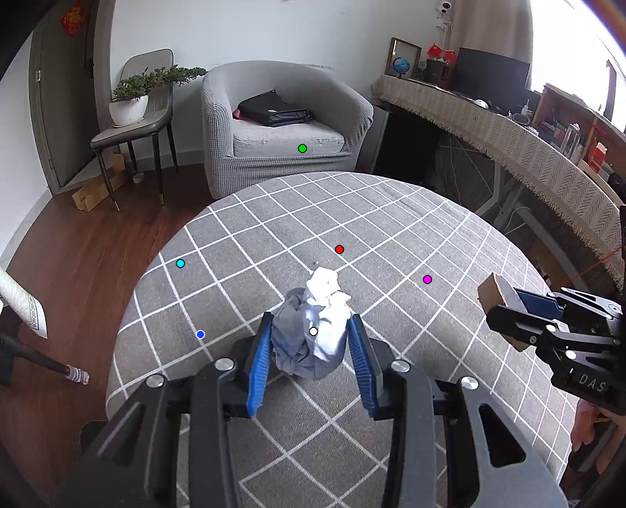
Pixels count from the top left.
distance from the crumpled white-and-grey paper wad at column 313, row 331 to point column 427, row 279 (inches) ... 6
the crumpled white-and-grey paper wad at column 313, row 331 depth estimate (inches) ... 4
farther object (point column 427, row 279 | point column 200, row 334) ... point column 427, row 279
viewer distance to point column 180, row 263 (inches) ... 7
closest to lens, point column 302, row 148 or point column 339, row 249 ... point column 339, row 249
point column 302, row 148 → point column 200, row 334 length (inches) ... 35
